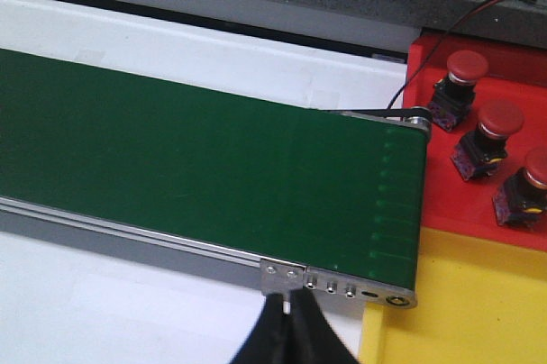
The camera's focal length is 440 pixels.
- Could you work out how far sideways the hand has to go to line up with the yellow tray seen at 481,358, in inches?
- Maybe 5.8 inches right.
- Relative to my fingertips, how far to the side is the small green board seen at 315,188, in inches?
- Looks like 0.8 inches right.
- Along the gripper's pointing direction, how far is the fingertip plane from the small green board, in inches?
- Estimated 9.2 inches.
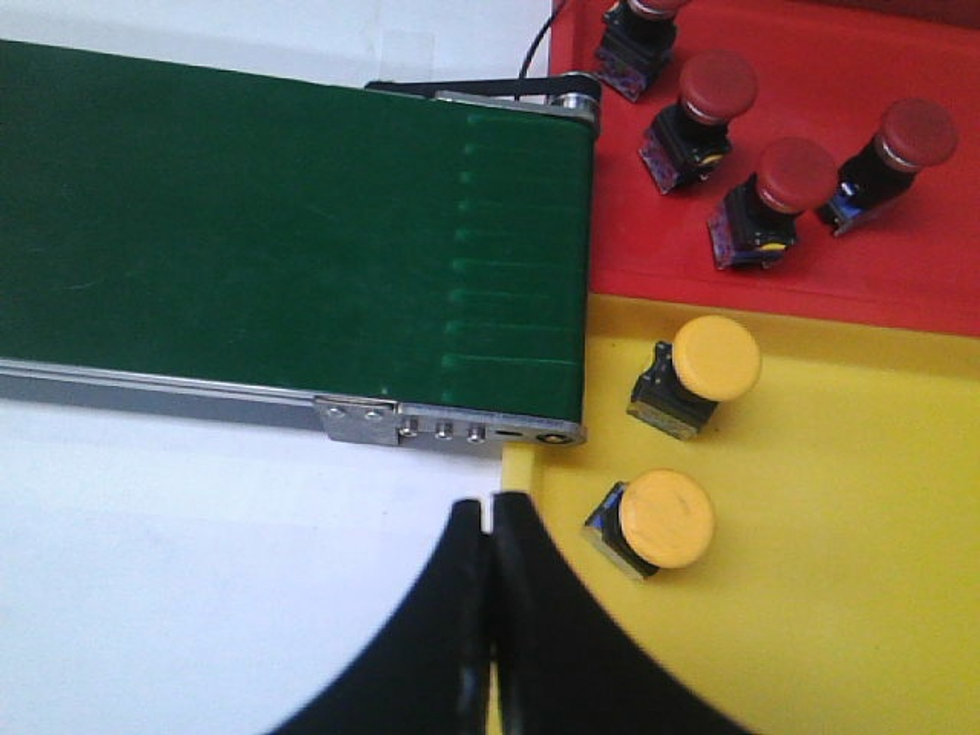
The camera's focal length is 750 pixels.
- Could you work out how far sideways the hand has to go to line up with the small green board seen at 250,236, in inches?
- Maybe 4.1 inches left.
- Relative to my fingertips, how far to the side is the yellow tray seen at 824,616, in inches?
- Looks like 6.1 inches right.
- Along the gripper's pointing direction, how far is the fingertip plane from the yellow button seen at 715,352, in inches?
- Estimated 7.9 inches.
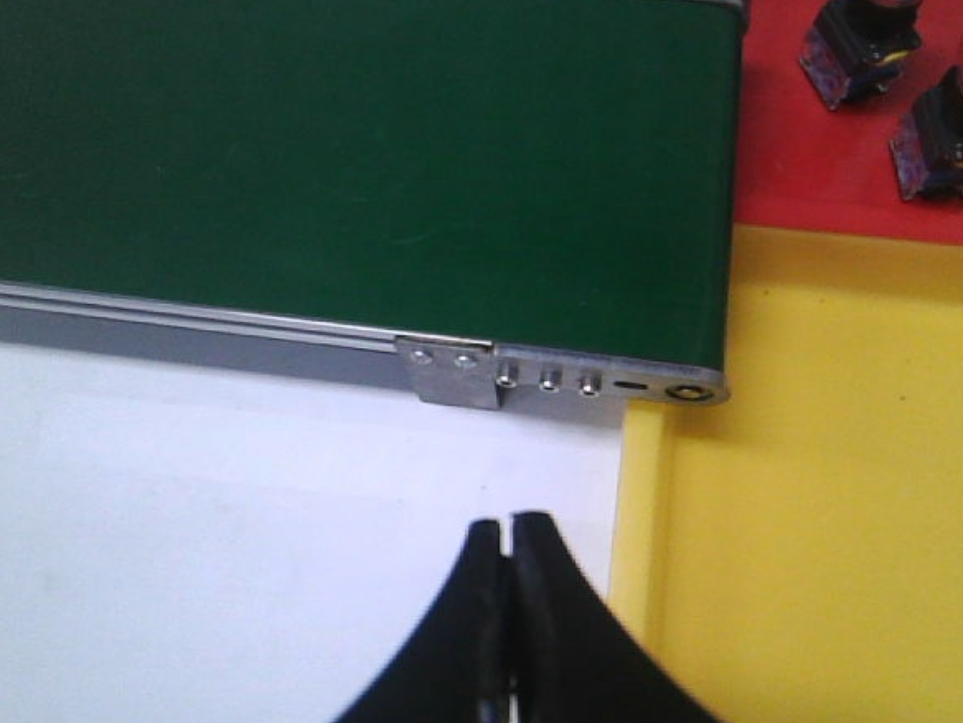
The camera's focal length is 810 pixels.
- Could you work out how far sideways the hand has to go to line up with the yellow tray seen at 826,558, in inches?
- Maybe 4.6 inches right.
- Along the gripper's pointing direction, how far is the fingertip plane from the yellow tray, in inches?
- Estimated 6.5 inches.
